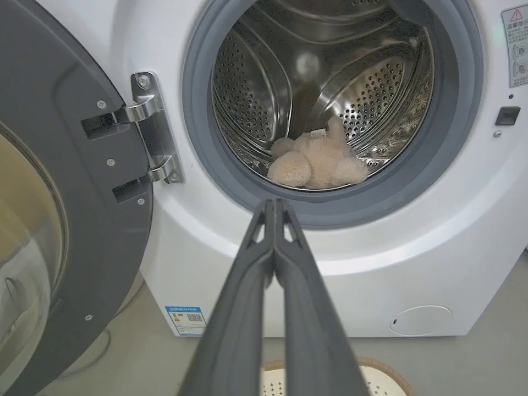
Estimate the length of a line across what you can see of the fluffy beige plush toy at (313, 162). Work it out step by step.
True size ≈ 16.2 cm
Endpoints: (272, 180), (351, 147)
Size in the image = √((351 - 272)² + (180 - 147)²) = 86 px
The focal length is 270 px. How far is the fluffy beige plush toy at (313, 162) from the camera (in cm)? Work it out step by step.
Distance from the camera = focal length · true size / size in the image = 270 · 16.2 / 86 = 50.9 cm
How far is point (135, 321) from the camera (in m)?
0.646
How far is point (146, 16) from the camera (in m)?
0.265
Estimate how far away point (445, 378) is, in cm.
50.1
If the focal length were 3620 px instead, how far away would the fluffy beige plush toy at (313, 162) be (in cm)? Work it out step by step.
Distance from the camera = focal length · true size / size in the image = 3620 · 16.2 / 86 = 681.9 cm
